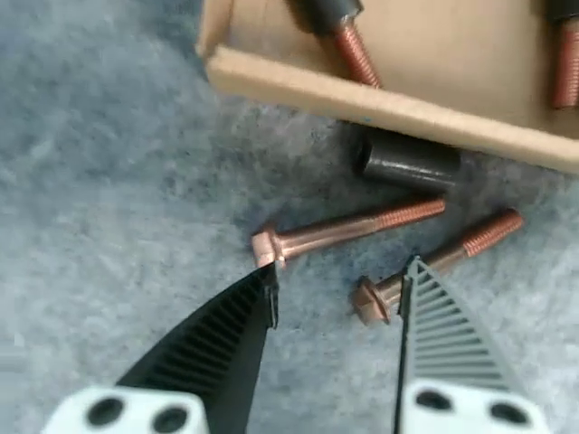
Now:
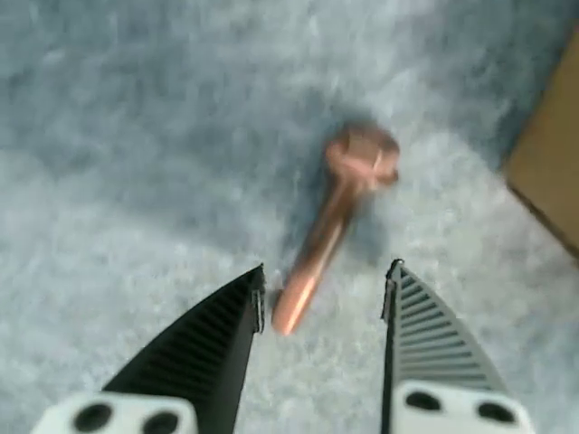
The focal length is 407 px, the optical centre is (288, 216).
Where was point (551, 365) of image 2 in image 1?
[298, 293]
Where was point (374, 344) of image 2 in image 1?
[127, 273]
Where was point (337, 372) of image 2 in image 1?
[94, 314]
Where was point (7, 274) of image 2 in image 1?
out of view
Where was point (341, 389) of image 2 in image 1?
[100, 337]
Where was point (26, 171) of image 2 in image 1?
out of view
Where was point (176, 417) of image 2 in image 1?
on the gripper
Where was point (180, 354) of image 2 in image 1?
on the gripper
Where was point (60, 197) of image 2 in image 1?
out of view
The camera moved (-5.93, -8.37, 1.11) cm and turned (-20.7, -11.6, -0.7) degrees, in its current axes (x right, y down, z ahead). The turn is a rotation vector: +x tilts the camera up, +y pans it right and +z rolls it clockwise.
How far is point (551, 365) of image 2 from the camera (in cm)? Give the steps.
In image 1: (298, 293)
Lens distortion: small
Without the rotation = (298, 293) rotated by (20.7, 11.6, 0.7) degrees = (383, 145)
Disparity in y = 145 − 365 = -220 px
Pixels from centre = 145 − 216 = -71 px
Depth = (focal length × move down − pixels from centre × move ahead) / disparity = (407 × (-8.37) − (-71) × 1.11) / (-220) = (-3406.59 − (-78.81)) / (-220) = -3327.78 / (-220) = 15.1 cm
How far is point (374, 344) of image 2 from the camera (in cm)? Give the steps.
In image 1: (127, 273)
Lens distortion: small
Without the rotation = (127, 273) rotated by (20.7, 11.6, 0.7) degrees = (216, 123)
Disparity in y = 123 − 344 = -221 px
Pixels from centre = 123 − 216 = -93 px
Depth = (focal length × move down − pixels from centre × move ahead) / disparity = (407 × (-8.37) − (-93) × 1.11) / (-221) = (-3406.59 − (-103.23)) / (-221) = -3303.36 / (-221) = 14.9 cm
